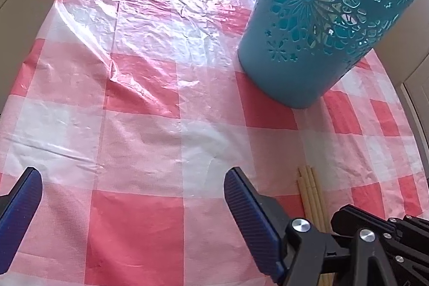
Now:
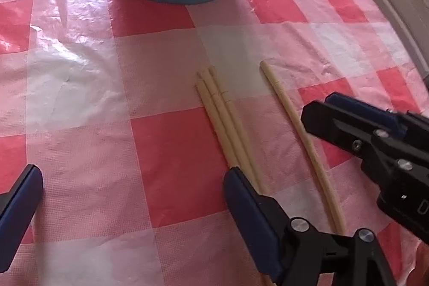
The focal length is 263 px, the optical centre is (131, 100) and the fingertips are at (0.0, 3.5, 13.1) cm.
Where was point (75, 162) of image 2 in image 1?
[221, 225]
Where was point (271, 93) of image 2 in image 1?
[336, 189]
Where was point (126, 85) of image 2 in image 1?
[256, 170]
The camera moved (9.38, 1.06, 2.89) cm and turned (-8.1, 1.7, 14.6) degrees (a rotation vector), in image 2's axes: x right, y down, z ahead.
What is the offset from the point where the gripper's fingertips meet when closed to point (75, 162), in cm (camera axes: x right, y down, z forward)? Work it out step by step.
In image 1: (221, 225)
Lens distortion: too large to triangulate
Depth: about 12.4 cm
Right of the camera: about -2.7 cm
Down from the camera: about 3.1 cm
Offset = (right, down, depth) - fingertips = (-2.7, 3.1, 12.4) - (0.0, 3.5, 13.1) = (-2.7, -0.4, -0.7) cm
Between the fingers? maybe
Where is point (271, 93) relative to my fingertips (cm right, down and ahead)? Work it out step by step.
In image 1: (336, 189)
Lens distortion: too large to triangulate
Depth: about 14.5 cm
Right of the camera: about 8.6 cm
Down from the camera: about -0.4 cm
Offset = (right, down, depth) - fingertips = (8.6, -0.4, 14.5) - (0.0, 3.5, 13.1) = (8.6, -3.9, 1.4) cm
Between the fingers? no
